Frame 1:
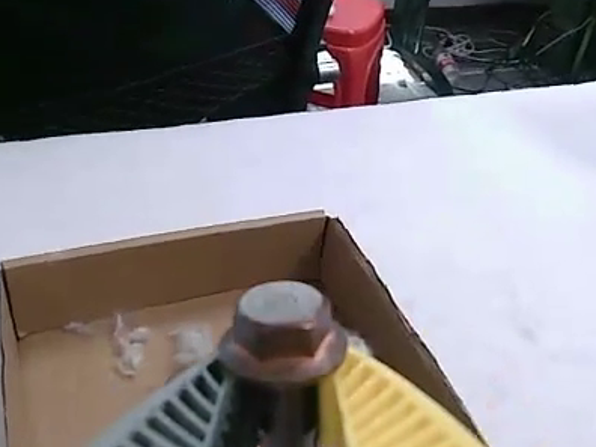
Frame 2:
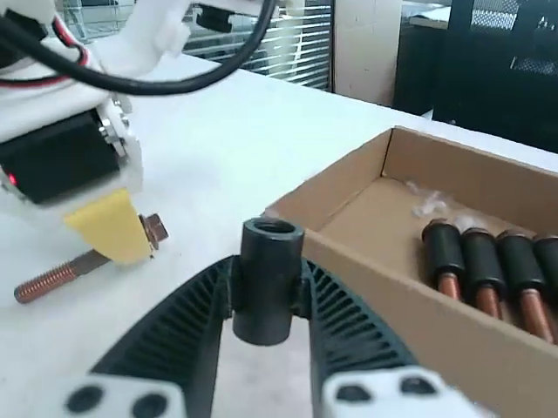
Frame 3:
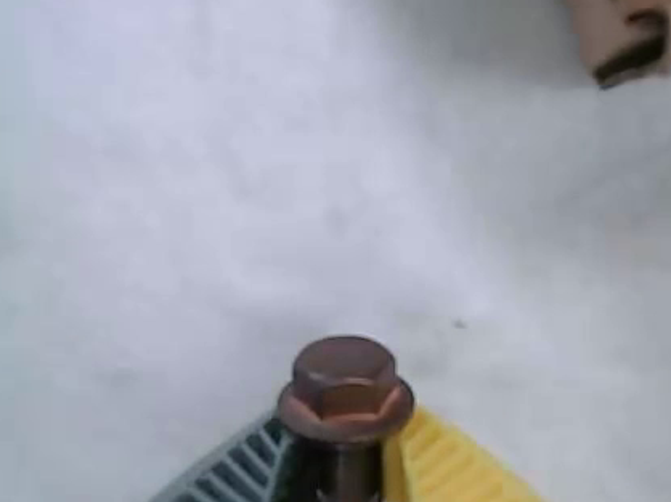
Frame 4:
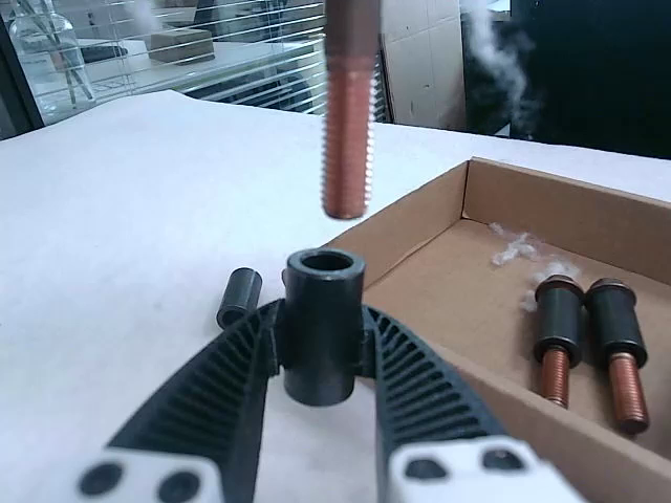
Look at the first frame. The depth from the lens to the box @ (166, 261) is 32.7 cm.
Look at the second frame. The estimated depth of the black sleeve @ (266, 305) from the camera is 11.9 cm.
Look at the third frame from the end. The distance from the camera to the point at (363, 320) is 9.8 cm.
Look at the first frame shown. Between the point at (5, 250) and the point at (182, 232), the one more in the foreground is the point at (182, 232).
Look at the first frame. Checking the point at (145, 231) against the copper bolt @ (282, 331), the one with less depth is the copper bolt @ (282, 331).
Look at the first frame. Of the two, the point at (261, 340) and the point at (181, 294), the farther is the point at (181, 294).
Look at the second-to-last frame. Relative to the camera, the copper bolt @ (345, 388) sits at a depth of 11.1 cm.
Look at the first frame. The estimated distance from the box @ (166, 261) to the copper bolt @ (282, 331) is 22.3 cm.
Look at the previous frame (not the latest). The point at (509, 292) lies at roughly 13.8 cm from the camera.
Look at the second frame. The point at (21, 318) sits 18.3 cm from the camera.
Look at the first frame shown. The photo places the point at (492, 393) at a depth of 32.0 cm.
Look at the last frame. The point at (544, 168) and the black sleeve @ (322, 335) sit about 34.1 cm from each other.
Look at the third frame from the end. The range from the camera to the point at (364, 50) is 150.2 cm.
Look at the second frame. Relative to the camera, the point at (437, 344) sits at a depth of 15.1 cm.
